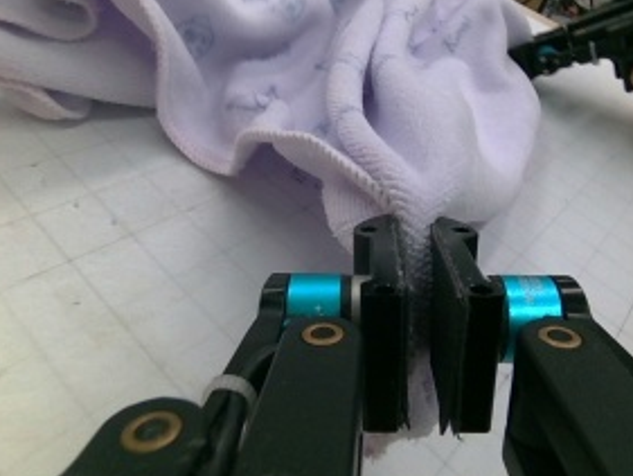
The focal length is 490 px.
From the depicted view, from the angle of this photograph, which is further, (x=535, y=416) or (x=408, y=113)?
(x=408, y=113)

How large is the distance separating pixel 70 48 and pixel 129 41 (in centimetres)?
2.2

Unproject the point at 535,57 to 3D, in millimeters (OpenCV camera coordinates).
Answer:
(144, -119, 308)

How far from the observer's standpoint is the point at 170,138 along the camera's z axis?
200 millimetres

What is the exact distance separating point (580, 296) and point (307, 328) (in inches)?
1.85

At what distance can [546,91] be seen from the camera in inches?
13.16

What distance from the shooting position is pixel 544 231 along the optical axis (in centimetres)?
21.7

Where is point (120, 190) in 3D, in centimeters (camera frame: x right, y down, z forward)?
(-6.9, -1.7, 18.2)

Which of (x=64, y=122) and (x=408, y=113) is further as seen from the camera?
(x=64, y=122)

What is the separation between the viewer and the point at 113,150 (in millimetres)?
197

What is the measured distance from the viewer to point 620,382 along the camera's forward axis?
58 mm

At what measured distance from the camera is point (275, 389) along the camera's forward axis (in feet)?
0.196

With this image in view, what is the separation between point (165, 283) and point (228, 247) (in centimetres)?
2.5

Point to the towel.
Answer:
(359, 89)

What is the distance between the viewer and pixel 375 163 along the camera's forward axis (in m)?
0.115

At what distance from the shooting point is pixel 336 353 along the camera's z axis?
0.066m

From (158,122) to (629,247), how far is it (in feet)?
0.737

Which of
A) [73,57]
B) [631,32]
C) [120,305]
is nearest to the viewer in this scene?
[120,305]
